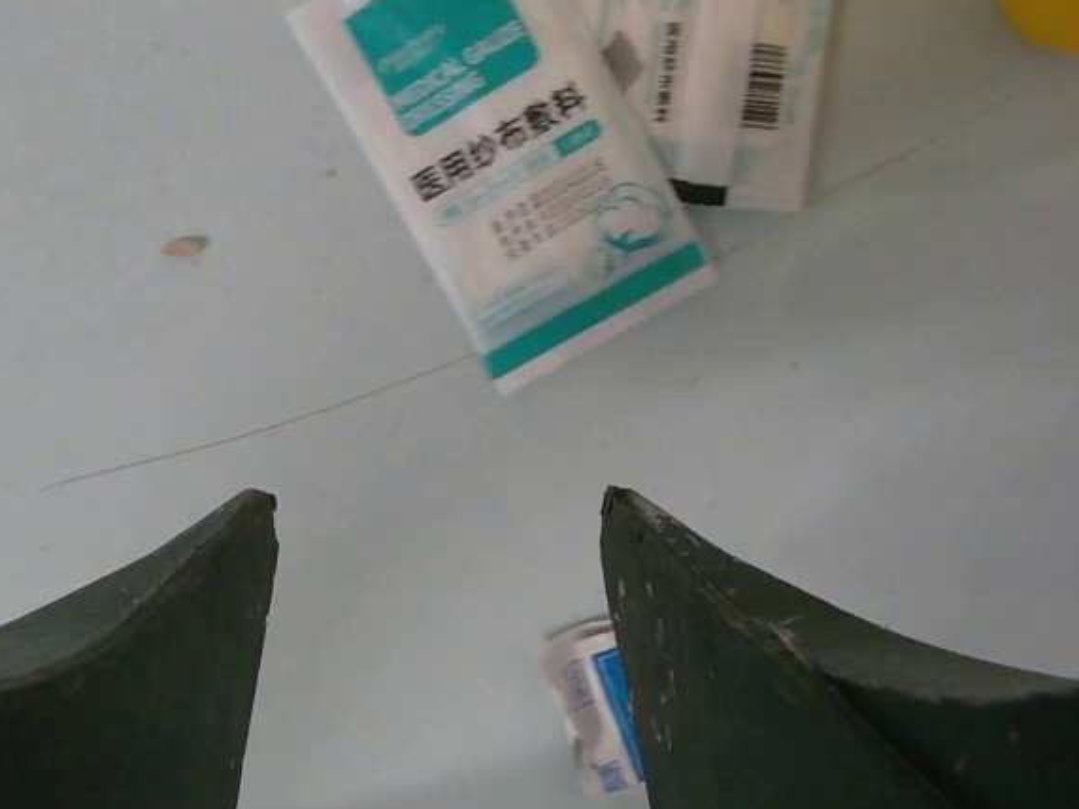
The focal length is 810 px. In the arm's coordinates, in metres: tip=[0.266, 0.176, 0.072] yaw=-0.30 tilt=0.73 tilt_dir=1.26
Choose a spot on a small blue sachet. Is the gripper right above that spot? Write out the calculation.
Small blue sachet: at (585, 702)
Spot straight below the gripper: (435, 440)
Gap right in the image ≈ 0.040 m
Gap up in the image ≈ -0.072 m
Image right, in the arm's axes = (cos(yaw), sin(yaw)) = (cos(-0.30), sin(-0.30)) = (0.955, -0.296)
Image up, in the arm's axes = (-sin(yaw), cos(yaw)) = (0.296, 0.955)
Move = gap right · image right + gap up · image up = 0.040 · (0.955, -0.296) + (-0.072) · (0.296, 0.955) = (0.017, -0.081) m
Target = tip + move = (0.266, 0.176) + (0.017, -0.081) = (0.283, 0.095) m
Distance to move = √(0.017² + (-0.081)²) = 0.083 m
Lined up (within 0.02 m)? 0.083 ≥ 0.02, so no
